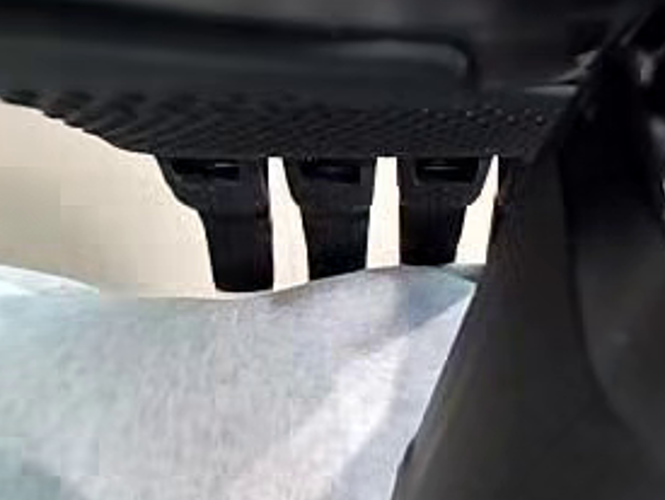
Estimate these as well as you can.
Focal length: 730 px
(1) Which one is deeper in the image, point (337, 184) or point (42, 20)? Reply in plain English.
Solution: Point (337, 184) is the farther one.
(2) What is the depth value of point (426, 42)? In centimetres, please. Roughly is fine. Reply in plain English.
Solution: Depth: 6 centimeters.
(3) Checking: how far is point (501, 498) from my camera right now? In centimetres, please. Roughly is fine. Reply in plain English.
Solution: Its depth is about 7 centimeters.
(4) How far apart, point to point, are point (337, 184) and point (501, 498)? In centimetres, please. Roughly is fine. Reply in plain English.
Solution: About 6 centimeters.
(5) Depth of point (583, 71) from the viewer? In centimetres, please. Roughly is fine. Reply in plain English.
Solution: Maybe 6 centimeters.
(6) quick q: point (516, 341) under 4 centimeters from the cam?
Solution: No
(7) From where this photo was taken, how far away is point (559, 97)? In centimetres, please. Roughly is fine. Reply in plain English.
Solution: I'd say 7 centimeters.
